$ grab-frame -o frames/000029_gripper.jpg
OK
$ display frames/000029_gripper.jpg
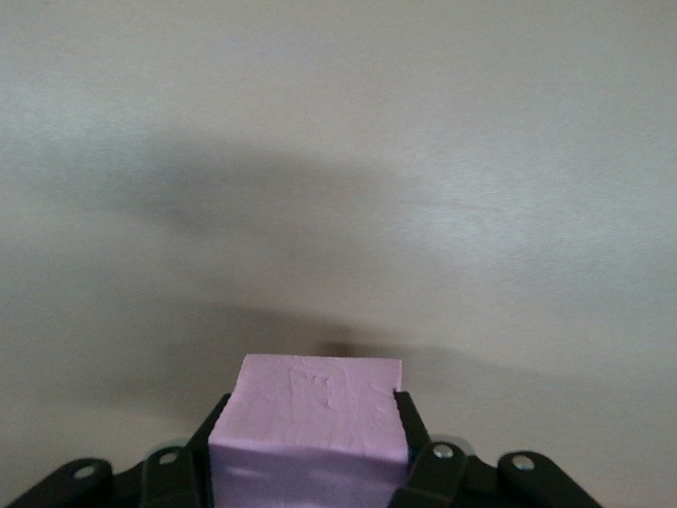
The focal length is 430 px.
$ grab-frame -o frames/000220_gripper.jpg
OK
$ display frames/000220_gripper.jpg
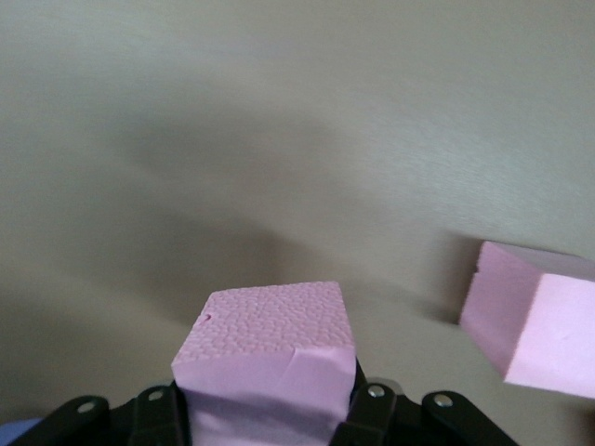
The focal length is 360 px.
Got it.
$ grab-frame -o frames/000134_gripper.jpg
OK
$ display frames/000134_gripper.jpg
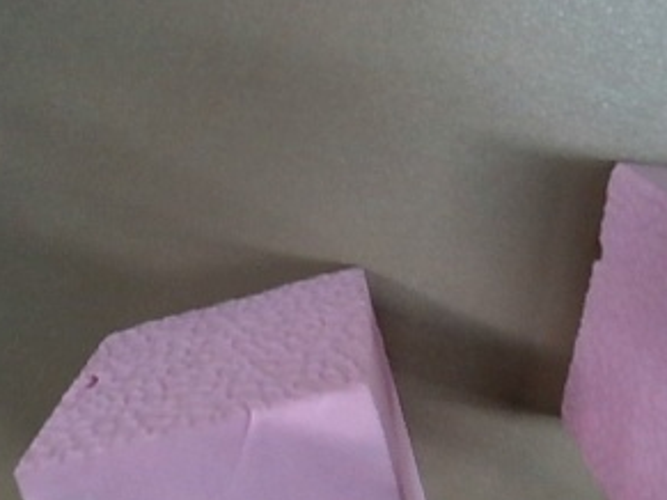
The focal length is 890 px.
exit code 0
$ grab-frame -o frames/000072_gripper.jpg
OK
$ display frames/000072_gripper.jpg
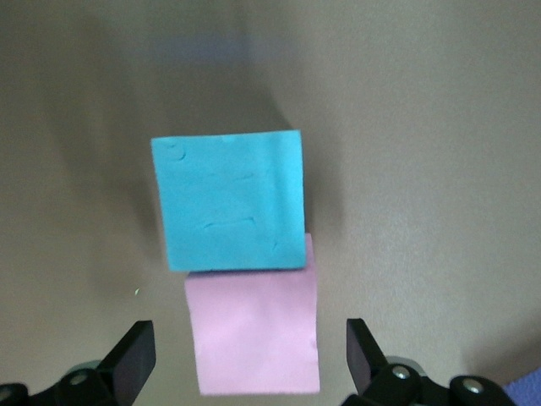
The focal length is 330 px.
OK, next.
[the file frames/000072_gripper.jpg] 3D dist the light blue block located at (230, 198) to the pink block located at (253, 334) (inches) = 2.5
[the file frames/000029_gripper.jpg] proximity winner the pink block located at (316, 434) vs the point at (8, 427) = pink block located at (316, 434)
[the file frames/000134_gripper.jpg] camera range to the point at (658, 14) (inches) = 6.9
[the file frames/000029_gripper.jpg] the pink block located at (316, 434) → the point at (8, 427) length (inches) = 8.0
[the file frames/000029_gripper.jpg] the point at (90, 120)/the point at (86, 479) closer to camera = point at (86, 479)
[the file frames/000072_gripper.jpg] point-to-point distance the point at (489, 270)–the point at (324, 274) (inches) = 3.9
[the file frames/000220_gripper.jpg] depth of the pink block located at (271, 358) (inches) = 4.5
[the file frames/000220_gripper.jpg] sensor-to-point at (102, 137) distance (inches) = 8.8
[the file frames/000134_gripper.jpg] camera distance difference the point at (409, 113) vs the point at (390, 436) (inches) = 1.4
